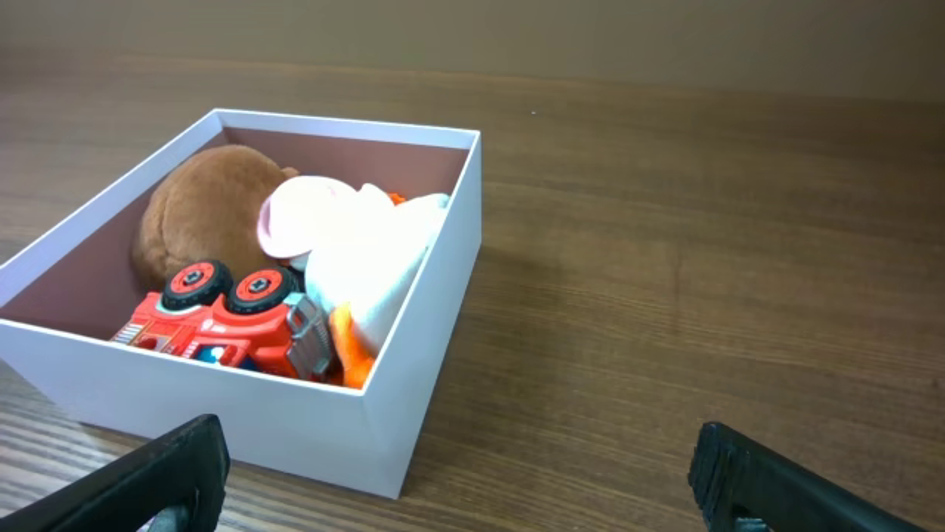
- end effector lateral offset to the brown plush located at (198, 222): 15 centimeters left
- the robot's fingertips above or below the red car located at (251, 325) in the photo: below
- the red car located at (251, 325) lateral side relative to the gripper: left
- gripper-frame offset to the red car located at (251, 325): 10 centimeters left, 5 centimeters down, 11 centimeters forward
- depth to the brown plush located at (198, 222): 26 centimeters
